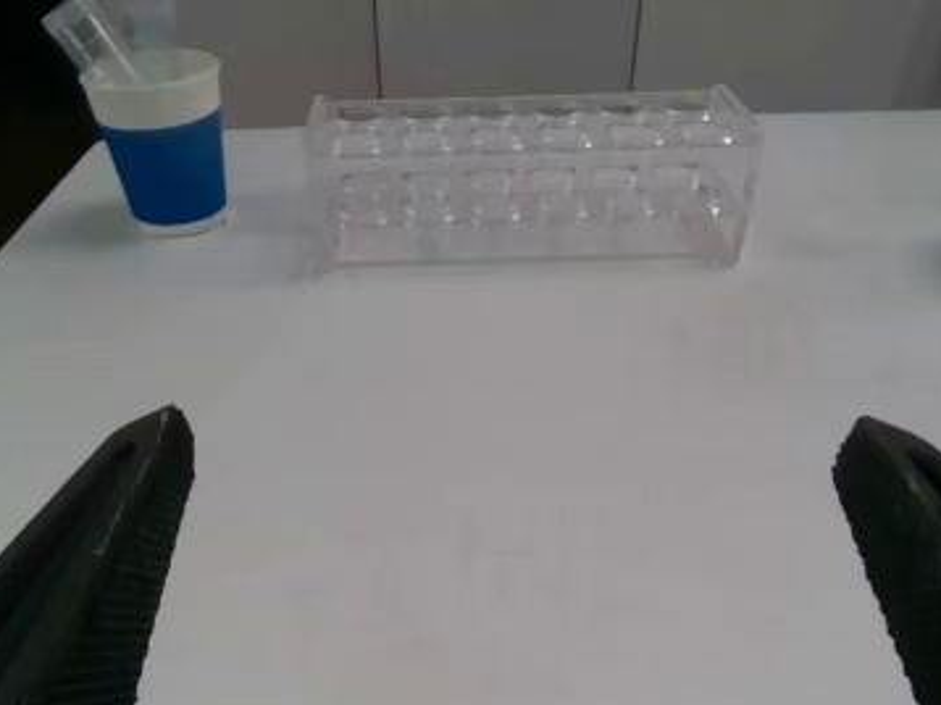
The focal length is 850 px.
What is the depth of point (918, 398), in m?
0.373
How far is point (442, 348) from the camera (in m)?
0.414
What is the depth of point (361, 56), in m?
1.284
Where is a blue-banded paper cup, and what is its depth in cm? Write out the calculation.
Location: (161, 117)
Edges: (143, 54), (210, 228)
Size in pixels = √((210 − 143)² + (228 − 54)²) = 186 px
True size ≈ 10.6 cm
Distance from the camera = focal length × true size ÷ size in pixels = 850 × 10.6 ÷ 186 = 48.4 cm
